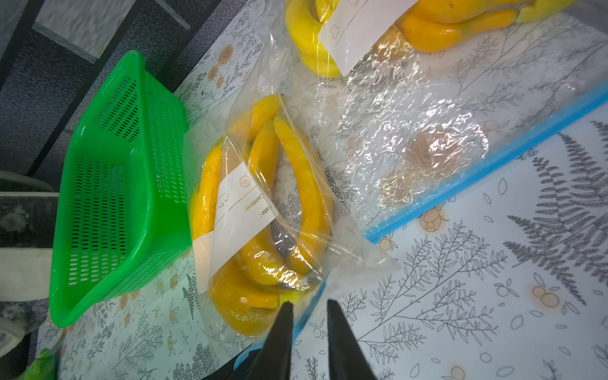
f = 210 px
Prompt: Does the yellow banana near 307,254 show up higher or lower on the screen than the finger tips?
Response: higher

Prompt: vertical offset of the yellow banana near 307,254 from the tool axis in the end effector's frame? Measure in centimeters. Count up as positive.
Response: -4.9

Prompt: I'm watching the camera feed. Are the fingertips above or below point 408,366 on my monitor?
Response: above

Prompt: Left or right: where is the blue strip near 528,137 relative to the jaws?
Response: right

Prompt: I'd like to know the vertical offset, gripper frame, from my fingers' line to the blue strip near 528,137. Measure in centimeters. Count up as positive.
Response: 4.9

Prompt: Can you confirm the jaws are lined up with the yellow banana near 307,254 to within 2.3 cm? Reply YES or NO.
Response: NO

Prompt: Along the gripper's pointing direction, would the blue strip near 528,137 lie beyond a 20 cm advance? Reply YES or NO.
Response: NO

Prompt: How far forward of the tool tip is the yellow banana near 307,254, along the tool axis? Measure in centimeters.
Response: 9.1

